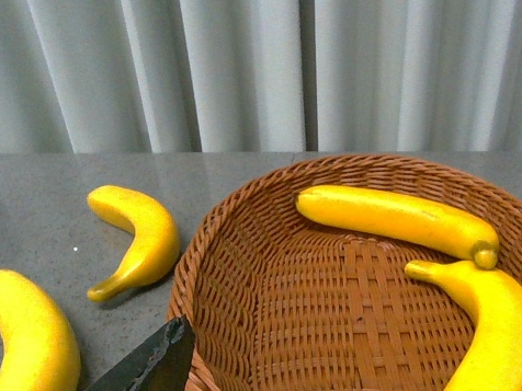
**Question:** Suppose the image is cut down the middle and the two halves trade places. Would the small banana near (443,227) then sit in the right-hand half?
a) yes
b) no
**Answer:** b)

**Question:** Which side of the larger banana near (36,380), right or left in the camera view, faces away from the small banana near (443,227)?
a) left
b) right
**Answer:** a)

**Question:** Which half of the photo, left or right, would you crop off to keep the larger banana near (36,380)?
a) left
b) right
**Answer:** b)

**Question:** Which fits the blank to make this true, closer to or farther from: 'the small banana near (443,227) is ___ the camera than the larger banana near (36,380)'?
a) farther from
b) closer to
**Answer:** a)

